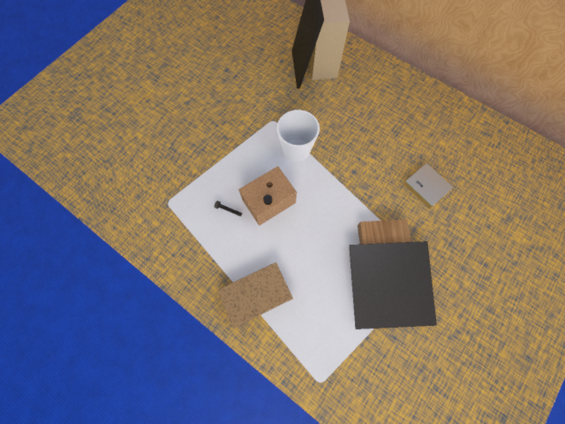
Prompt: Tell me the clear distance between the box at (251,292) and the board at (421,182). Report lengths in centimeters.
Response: 29.4

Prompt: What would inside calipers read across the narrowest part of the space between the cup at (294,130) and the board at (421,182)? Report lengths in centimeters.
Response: 19.1

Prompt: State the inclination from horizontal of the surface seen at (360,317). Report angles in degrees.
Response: 11

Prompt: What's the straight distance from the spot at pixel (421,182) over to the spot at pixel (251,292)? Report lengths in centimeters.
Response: 38.1

